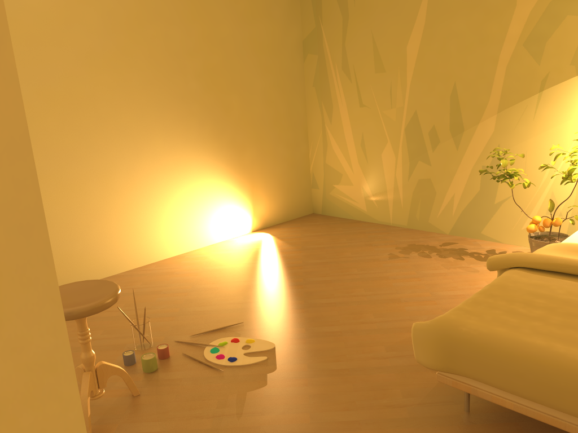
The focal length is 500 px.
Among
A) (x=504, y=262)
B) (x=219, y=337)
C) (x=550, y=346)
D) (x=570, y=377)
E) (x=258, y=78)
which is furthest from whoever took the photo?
(x=258, y=78)

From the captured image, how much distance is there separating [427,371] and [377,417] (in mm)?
421

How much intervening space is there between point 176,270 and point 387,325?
1851 millimetres

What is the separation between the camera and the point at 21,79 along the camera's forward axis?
333cm

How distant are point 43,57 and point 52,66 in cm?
8

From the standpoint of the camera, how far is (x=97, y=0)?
142 inches

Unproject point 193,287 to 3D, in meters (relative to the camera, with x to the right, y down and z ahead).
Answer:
(-0.68, 0.51, 3.56)

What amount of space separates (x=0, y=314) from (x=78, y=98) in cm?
376

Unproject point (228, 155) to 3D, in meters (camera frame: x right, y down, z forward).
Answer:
(-0.56, -0.56, 4.60)

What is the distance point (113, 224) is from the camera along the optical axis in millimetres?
3904

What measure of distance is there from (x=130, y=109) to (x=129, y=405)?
2413 millimetres

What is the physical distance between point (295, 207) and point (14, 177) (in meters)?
5.09

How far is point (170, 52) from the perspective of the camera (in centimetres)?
406

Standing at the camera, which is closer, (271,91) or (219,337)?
(219,337)

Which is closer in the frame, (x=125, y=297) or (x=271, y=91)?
(x=125, y=297)

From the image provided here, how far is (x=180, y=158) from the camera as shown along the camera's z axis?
4253 millimetres

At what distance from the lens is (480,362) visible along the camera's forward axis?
5.67 feet

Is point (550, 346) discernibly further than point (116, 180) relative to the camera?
No

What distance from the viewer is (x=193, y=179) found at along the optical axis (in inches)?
172

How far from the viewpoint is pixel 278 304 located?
3.18 metres

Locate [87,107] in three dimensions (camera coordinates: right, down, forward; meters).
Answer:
(-1.47, -0.80, 3.66)

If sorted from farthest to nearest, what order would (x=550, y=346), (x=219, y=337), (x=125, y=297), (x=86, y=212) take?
(x=86, y=212), (x=125, y=297), (x=219, y=337), (x=550, y=346)

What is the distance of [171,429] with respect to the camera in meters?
2.04
